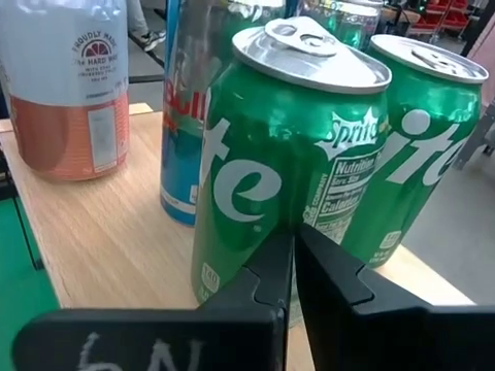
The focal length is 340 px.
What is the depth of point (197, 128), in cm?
16.3
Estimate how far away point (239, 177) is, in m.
0.109
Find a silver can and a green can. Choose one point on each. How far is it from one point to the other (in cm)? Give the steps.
Silver can: at (348, 17), depth: about 17.2 cm
Green can: at (295, 134), depth: about 9.8 cm
Gap across the image: about 7.9 cm
Depth gap = 17.2 - 9.8 = 7.4 cm
Total distance = sqrt(gap across the image^2 + depth gap^2) = sqrt(7.9^2 + 7.4^2) = 10.8 cm
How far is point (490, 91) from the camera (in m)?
3.861
